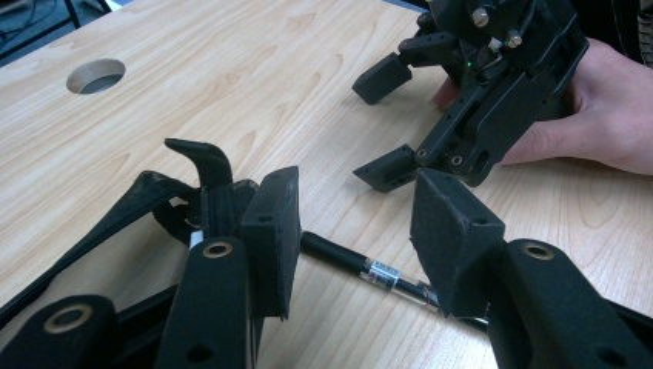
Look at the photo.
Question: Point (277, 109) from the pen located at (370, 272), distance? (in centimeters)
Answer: Just about 15 cm.

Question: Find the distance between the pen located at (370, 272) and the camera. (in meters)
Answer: Roughly 0.18 m from the viewpoint.

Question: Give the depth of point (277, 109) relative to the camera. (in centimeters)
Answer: 26 cm.

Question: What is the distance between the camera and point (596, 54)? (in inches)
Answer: Roughly 7 in from the viewpoint.

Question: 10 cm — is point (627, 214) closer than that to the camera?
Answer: No

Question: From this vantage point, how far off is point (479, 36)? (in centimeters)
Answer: I'd say 16 cm.

